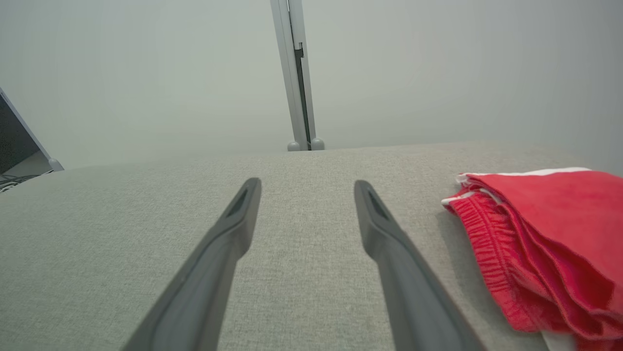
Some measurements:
The garment at (550, 243) is how far from the camera in mm? Return JSON. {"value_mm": 129}
What's the distance to the spot at (92, 314) from the camera position in mm? Return JSON. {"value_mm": 189}
So how far away from us is the spot at (272, 329) in this picture in mm? Return JSON. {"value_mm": 167}
Is the camera closer to the spot at (388, 226) than to the spot at (188, 176)? Return JSON. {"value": true}
Check whether the distance from the camera to the spot at (409, 86) exceeds 1000 mm. Return JSON. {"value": false}
Looking at this photo, what's the depth of the spot at (403, 265) in mm? Return JSON. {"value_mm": 70}
What's the z-distance of the spot at (467, 206) from the camera in mm? Return JSON. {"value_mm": 185}
